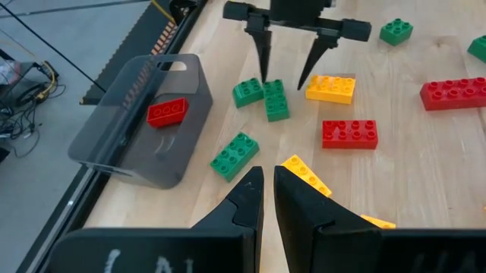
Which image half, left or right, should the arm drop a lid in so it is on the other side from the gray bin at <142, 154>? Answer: right
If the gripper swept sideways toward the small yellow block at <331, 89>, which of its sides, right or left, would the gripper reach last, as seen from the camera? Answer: right
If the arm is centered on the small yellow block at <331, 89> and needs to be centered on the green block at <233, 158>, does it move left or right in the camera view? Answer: left
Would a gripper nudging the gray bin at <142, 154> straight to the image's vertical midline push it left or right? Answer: right
